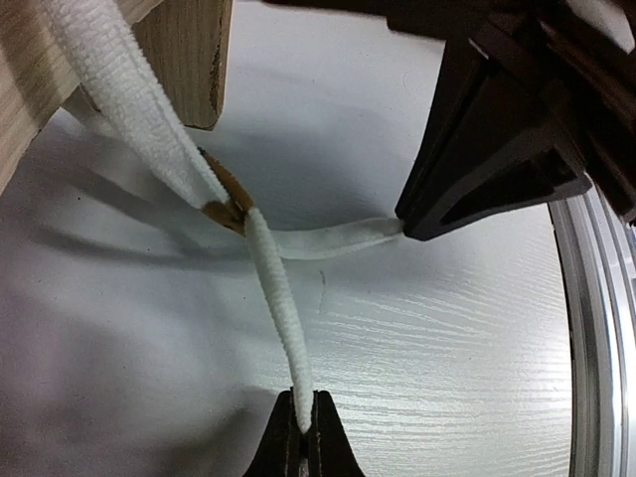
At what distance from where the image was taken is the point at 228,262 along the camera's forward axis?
127mm

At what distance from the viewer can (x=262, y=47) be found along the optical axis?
0.201 metres

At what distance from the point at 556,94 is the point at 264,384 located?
12.5cm

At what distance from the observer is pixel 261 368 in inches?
4.39

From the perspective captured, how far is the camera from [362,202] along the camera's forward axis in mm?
156

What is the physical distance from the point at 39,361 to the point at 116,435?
1.60 inches

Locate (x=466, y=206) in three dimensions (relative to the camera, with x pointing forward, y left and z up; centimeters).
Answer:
(12.8, -6.5, 1.1)

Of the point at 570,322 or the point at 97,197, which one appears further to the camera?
the point at 570,322

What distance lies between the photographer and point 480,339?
13.5cm

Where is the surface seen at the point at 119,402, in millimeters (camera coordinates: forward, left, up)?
(93, 65, -58)

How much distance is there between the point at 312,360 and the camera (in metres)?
0.117

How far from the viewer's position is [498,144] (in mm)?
83

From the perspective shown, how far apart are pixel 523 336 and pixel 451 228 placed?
0.236 ft

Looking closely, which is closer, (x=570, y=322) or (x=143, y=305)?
(x=143, y=305)

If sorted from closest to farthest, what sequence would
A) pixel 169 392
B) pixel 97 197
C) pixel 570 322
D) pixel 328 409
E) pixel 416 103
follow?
pixel 328 409
pixel 169 392
pixel 97 197
pixel 570 322
pixel 416 103

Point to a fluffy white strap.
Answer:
(273, 288)

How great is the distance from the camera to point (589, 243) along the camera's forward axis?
6.88 inches

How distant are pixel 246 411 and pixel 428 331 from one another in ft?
0.261
